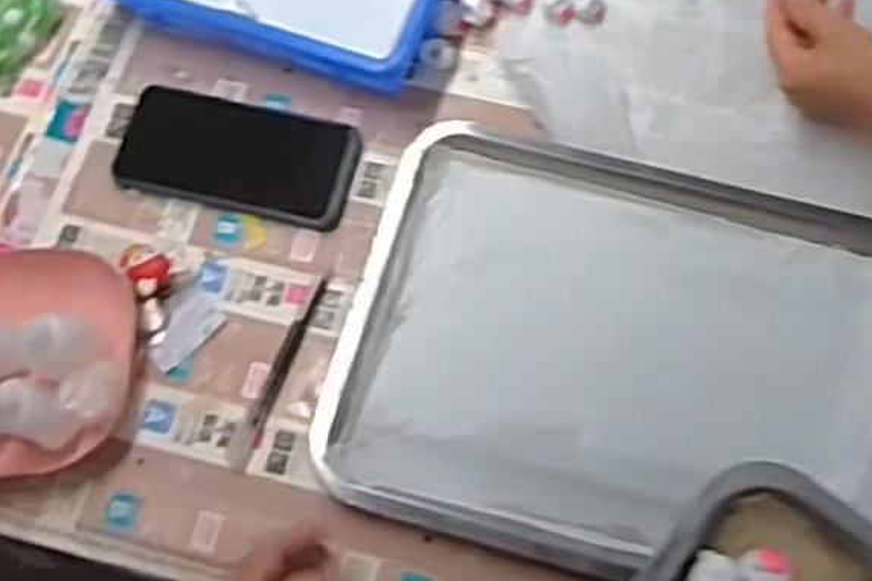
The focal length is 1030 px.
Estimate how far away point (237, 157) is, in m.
0.725
